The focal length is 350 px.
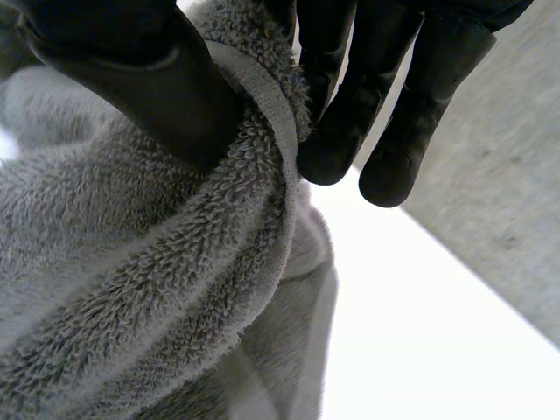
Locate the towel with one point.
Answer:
(148, 281)

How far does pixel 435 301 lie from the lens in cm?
40.8

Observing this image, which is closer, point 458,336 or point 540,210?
point 458,336

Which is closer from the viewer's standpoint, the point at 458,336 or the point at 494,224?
the point at 458,336

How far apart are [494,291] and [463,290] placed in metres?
0.103

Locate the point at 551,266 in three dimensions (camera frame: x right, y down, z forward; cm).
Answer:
(39.6, 8.6, 49.2)

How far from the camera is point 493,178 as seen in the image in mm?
521

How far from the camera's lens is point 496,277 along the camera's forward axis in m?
0.535

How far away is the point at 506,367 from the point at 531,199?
250mm

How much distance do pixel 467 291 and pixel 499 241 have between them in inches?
4.25

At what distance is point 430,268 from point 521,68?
1.024ft

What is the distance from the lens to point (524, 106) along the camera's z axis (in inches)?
19.18

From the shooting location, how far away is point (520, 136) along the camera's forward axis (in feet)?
1.624

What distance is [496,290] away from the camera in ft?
1.761

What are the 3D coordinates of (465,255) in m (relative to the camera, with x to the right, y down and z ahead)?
(0.307, 0.078, 0.558)

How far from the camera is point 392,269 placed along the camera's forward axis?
0.412m

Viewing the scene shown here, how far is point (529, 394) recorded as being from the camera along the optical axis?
35.7 cm

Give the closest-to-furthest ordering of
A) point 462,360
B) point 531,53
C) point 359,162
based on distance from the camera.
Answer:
point 462,360 → point 531,53 → point 359,162
